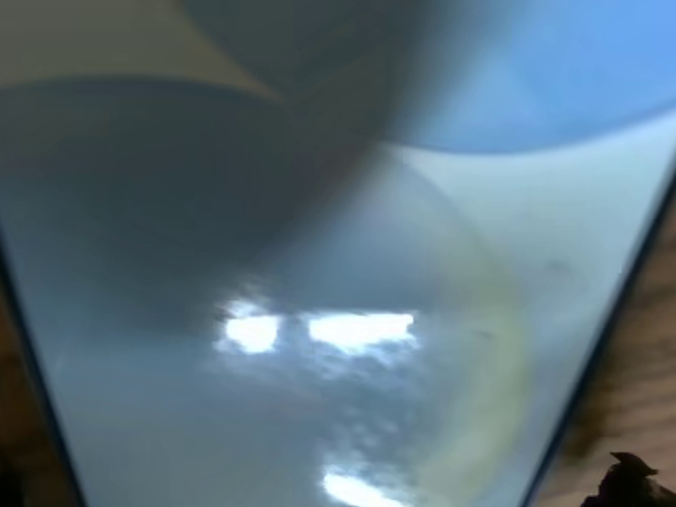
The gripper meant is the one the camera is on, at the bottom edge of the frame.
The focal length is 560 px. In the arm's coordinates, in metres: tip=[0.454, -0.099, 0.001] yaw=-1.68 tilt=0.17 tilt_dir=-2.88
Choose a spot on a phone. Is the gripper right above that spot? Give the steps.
Phone: pixel (321, 195)
Spot straight below the gripper: (289, 499)
Error right in the picture ≈ 0.004 m
Error up in the picture ≈ 0.056 m
Picture right, in the arm's axes = (cos(yaw), sin(yaw)) = (cos(-1.68), sin(-1.68)) = (-0.109, -0.994)
Picture up, in the arm's axes = (-sin(yaw), cos(yaw)) = (0.994, -0.109)
Move = error right × picture right + error up × picture up = 0.004 × (-0.109, -0.994) + 0.056 × (0.994, -0.109) = (0.055, -0.010) m
New position = tip + move = (0.454, -0.099) + (0.055, -0.010) = (0.509, -0.109) m
Distance to move = √(0.055² + (-0.010)²) = 0.056 m
Lined up (within 0.02 m)? 0.056 ≥ 0.02, so no
